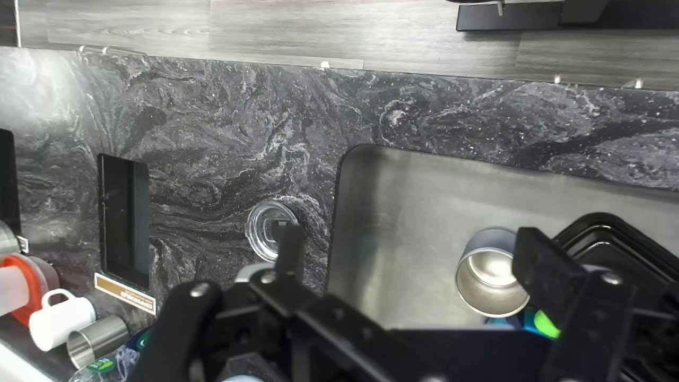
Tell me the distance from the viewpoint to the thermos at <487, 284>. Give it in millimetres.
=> 550 millimeters.
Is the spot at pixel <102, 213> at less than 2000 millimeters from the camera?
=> Yes.
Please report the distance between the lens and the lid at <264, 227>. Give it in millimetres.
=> 586 millimeters.
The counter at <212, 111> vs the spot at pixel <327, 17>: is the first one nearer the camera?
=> Yes.
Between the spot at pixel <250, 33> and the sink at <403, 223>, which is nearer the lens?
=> The sink at <403, 223>.
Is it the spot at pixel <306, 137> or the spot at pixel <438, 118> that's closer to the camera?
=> The spot at pixel <438, 118>.
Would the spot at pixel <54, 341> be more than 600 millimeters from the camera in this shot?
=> Yes.
